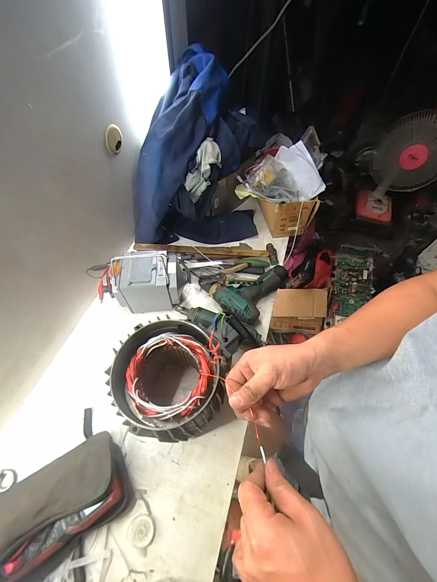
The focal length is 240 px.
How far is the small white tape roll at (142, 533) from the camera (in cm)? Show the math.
Opposite edges: (141, 514), (141, 549)
True span ≈ 6.0 cm
Apparent span = 549 - 514 = 35 px
Distance from the camera = focal length * true span / apparent span = 240 * 6.0 / 35 = 41.1 cm
